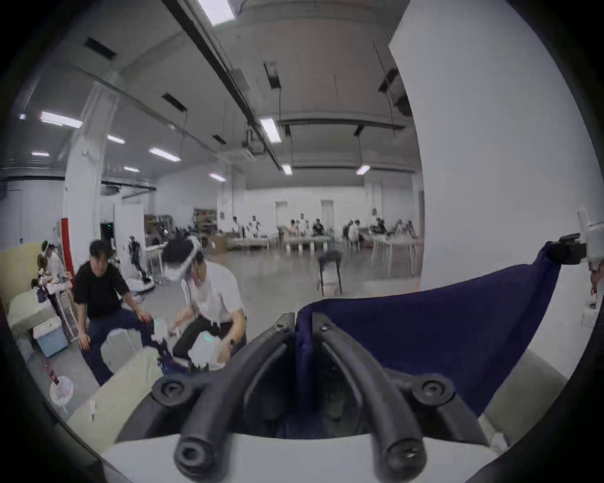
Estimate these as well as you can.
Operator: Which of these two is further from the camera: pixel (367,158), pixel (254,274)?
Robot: Pixel (367,158).
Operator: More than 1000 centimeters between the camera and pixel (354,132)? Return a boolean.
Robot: False
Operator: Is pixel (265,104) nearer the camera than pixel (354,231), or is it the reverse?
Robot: The closer one is pixel (265,104).
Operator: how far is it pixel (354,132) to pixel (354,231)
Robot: About 465 centimeters, straight-line.
